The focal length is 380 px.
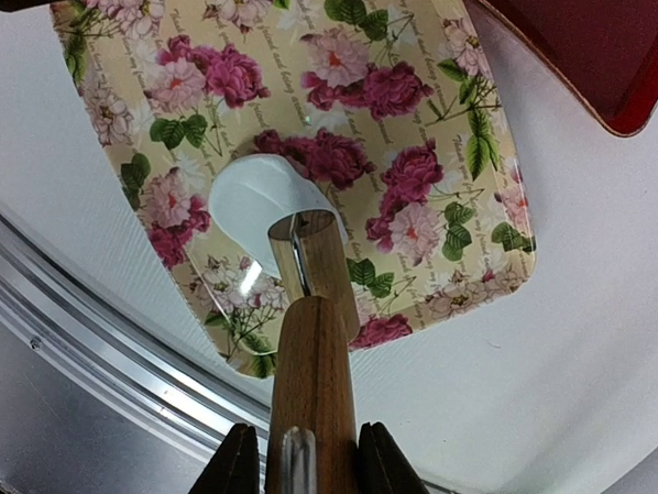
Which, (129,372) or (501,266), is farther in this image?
(129,372)

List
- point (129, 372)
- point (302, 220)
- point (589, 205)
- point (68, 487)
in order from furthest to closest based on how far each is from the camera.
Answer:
point (68, 487), point (129, 372), point (589, 205), point (302, 220)

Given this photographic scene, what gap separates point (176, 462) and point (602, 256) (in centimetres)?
39.4

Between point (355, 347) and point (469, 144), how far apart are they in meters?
0.141

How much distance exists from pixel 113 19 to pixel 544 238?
11.88 inches

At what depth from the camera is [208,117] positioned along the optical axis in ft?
0.639

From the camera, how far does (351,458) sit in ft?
0.267

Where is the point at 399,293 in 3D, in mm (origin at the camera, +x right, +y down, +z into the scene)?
(45, 29, 234)

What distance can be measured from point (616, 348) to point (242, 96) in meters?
0.348

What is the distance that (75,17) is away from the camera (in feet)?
0.551

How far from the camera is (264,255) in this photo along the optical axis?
186 mm

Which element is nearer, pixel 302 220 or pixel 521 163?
pixel 302 220

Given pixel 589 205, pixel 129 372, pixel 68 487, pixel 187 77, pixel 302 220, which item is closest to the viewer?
pixel 302 220

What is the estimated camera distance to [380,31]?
0.178 meters

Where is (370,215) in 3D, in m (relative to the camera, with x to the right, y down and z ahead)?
(0.023, -0.018, 0.214)

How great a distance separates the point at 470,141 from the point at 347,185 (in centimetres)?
7.5

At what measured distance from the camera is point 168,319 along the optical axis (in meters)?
0.249

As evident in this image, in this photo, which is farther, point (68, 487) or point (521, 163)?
point (68, 487)

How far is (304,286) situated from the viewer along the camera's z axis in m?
0.142

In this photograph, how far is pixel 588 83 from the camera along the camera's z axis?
18.3 cm

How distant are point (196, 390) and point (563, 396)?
309 millimetres

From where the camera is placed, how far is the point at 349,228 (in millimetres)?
217

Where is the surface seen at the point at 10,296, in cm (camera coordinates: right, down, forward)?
(-26.2, 4.1, 23.4)
